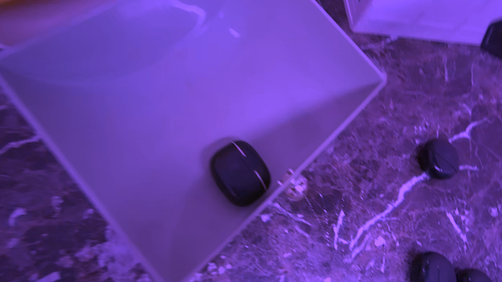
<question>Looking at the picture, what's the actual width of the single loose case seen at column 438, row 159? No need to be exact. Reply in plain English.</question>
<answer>Looks like 5 centimetres.</answer>
